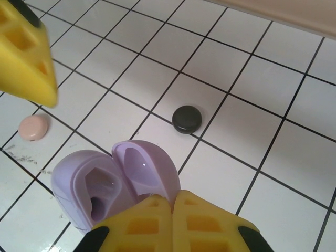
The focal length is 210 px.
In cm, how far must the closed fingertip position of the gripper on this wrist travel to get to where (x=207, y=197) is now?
22.6

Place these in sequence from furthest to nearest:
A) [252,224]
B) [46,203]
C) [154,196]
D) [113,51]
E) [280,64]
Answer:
[113,51]
[280,64]
[46,203]
[154,196]
[252,224]

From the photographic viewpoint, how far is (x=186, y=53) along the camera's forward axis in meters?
0.414

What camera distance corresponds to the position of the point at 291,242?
26.7cm

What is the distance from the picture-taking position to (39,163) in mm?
354

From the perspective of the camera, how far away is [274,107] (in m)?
0.345

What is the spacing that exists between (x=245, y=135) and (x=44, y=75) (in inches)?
11.84

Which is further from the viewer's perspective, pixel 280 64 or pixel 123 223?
pixel 280 64

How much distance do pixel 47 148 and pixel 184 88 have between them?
266mm

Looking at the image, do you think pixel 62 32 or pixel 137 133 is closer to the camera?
pixel 137 133

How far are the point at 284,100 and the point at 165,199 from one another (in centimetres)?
34.0

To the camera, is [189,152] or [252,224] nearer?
[252,224]

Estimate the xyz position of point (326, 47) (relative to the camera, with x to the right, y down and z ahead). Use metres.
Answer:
(0.293, -0.149, 0.380)

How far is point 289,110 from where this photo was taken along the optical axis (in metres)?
0.340

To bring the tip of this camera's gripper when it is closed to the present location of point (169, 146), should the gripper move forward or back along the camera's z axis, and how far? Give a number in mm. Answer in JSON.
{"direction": "forward", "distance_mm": 246}

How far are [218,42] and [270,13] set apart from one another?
0.135 metres

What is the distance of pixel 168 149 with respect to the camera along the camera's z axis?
33.8 cm

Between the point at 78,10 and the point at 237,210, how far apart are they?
56.4 cm

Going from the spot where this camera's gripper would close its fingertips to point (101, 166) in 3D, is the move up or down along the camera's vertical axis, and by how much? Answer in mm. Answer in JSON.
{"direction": "up", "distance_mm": 20}

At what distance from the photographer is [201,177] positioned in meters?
0.314

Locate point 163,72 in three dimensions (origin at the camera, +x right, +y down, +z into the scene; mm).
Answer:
(-8, -107, 401)

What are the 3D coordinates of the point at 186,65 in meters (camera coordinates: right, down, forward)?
(0.036, -0.122, 0.402)

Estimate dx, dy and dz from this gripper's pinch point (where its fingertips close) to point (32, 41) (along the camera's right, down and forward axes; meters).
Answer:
(-0.067, -0.076, 0.006)

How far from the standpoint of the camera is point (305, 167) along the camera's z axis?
30.2 centimetres

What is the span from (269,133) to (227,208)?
136mm

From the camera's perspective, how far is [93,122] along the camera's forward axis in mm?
375

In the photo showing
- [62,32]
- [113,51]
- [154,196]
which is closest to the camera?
[154,196]
